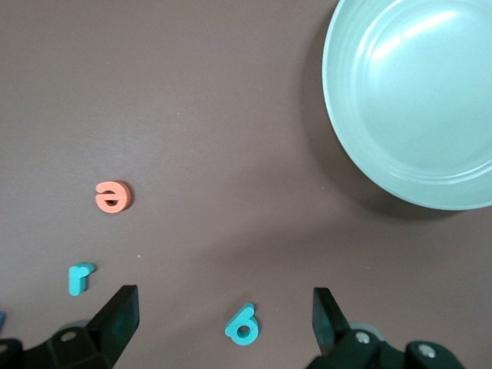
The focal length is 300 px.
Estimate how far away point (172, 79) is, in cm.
23.4
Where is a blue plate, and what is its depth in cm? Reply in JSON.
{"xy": [407, 63], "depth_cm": 22.6}
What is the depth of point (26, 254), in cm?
24.8
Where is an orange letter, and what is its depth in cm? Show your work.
Location: (113, 199)
Edge pixels: (95, 197), (131, 197)
Apparent size = 131 − 95 = 36 px
Real size ≈ 2.7 cm
Depth = focal length × real size ÷ apparent size = 300 × 2.7 ÷ 36 = 22.5 cm
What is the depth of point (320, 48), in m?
0.23
